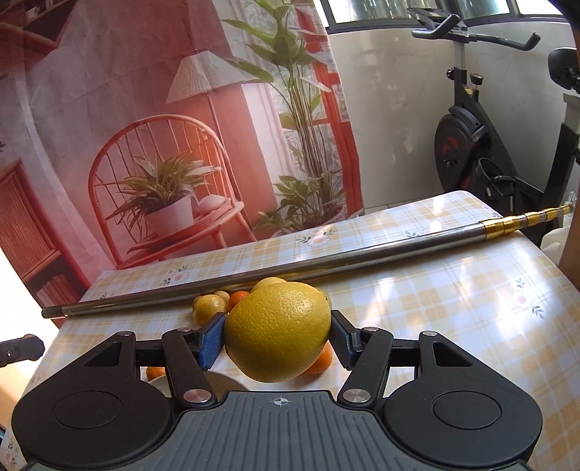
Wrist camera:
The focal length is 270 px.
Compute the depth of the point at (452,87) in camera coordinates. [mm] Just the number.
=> 988
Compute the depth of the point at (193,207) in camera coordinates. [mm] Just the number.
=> 736
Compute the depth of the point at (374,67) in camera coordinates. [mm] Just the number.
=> 1025
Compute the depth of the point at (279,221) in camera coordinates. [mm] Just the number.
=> 916
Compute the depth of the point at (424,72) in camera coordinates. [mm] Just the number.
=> 989
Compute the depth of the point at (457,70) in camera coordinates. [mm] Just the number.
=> 692
